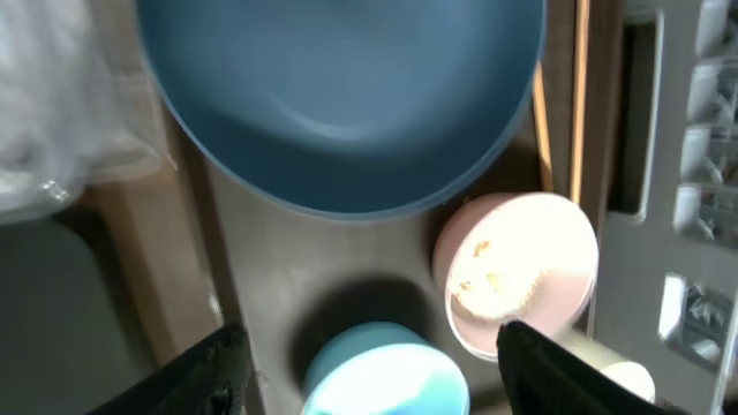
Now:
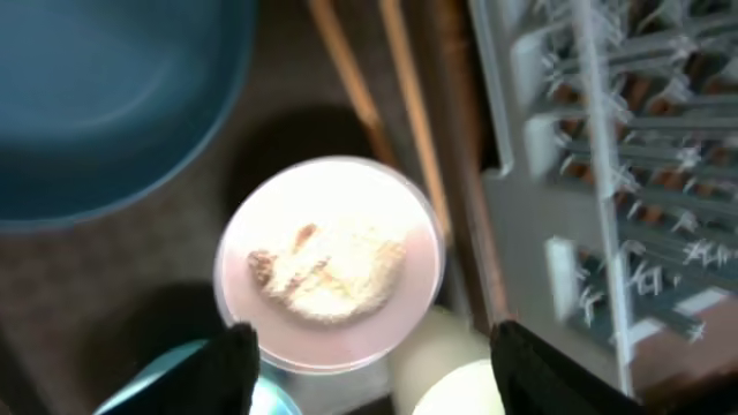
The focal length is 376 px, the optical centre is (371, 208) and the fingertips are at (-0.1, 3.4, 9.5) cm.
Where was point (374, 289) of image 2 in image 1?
[520, 300]
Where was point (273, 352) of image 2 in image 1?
[460, 336]
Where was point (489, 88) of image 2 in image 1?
[645, 153]
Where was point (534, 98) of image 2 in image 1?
[692, 171]
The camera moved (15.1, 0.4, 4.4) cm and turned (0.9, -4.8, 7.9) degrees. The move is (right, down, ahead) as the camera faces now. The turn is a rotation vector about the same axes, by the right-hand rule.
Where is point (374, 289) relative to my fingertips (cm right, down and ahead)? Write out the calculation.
Same point in image 1: (520, 300)
Lens distortion: small
Corrected for the turn = (520, 300) rotated by (-0.9, 4.8, -7.9) degrees = (571, 285)
Parallax in x = 571 − 374 = 197 px
Pixels from centre = 571 − 371 = 200 px
Depth = (focal length × move right − pixels from centre × move ahead) ÷ parallax = (376 × 15.1 − 200 × 4.4) ÷ 197 = (5677.6 − 880) ÷ 197 = 4797.6 ÷ 197 = 24.4 cm
Right of the camera = (x − centre x) × depth ÷ focal length = (374 − 371) × 24.4 ÷ 376 = 0.2 cm
Down from the camera = (y − centre y) × depth ÷ focal length = (289 − 208) × 24.4 ÷ 376 = 5.3 cm
Offset = (right, down, depth) − fingertips = (0.2, 5.3, 24.4) − (-0.1, 3.4, 9.5) = (0.3, 1.9, 14.9) cm
Between the fingers? no
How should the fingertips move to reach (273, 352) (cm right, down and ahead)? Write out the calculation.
Same point in image 1: (460, 336)
Lens distortion: small
Corrected for the turn = (460, 336) rotated by (-0.9, 4.8, -7.9) degrees = (512, 330)
Parallax in x = 512 − 273 = 239 px
Pixels from centre = 512 − 371 = 141 px
Depth = (focal length × move right − pixels from centre × move ahead) ÷ parallax = (376 × 15.1 − 141 × 4.4) ÷ 239 = (5677.6 − 620.4) ÷ 239 = 5057.2 ÷ 239 = 21.2 cm
Right of the camera = (x − centre x) × depth ÷ focal length = (273 − 371) × 21.2 ÷ 376 = -5.5 cm
Down from the camera = (y − centre y) × depth ÷ focal length = (352 − 208) × 21.2 ÷ 376 = 8.1 cm
Offset = (right, down, depth) − fingertips = (-5.5, 8.1, 21.2) − (-0.1, 3.4, 9.5) = (-5.4, 4.7, 11.7) cm
Between the fingers? no
